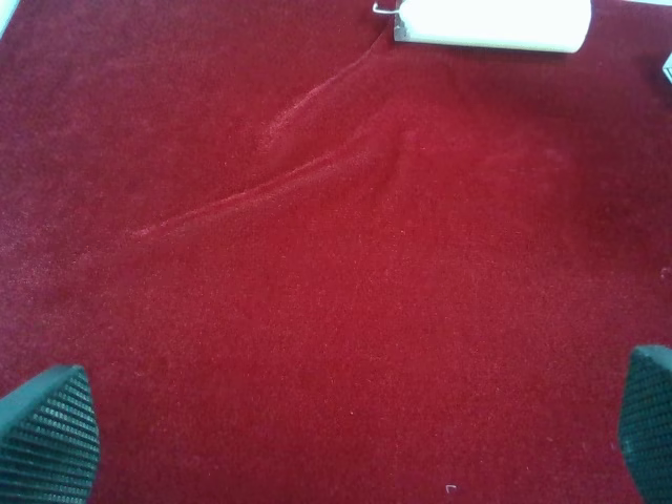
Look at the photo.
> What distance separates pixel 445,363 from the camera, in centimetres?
approx. 38.8cm
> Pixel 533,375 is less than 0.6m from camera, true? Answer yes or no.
yes
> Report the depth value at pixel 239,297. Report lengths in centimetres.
approx. 40.0cm
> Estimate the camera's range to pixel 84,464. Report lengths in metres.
approx. 0.115m
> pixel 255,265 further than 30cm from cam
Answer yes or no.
yes
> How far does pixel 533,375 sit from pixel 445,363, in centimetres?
approx. 5.4cm
